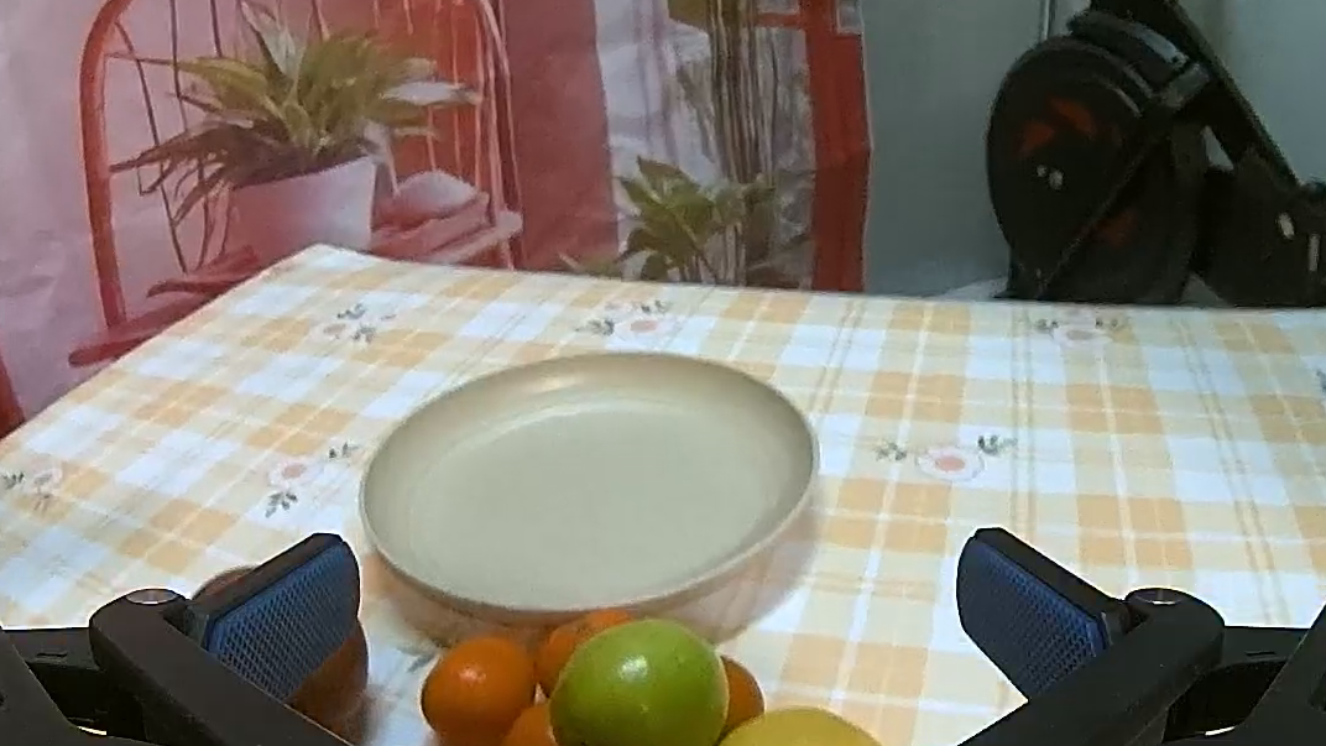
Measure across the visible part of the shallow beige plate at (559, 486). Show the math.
Real size ≈ 19.3 cm
Edge pixels: (363, 512), (815, 459)
Apparent size = √((815 - 363)² + (512 - 459)²) = 455 px
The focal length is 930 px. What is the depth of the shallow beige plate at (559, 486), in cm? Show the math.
Distance = focal length · real size / apparent size = 930 · 19.3 / 455 = 39.4 cm
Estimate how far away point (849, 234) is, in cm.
121.1
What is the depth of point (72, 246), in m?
0.678
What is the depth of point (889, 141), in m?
1.594
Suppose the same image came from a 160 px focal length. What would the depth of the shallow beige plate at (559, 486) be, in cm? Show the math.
Distance = focal length · real size / apparent size = 160 · 19.3 / 455 = 6.8 cm
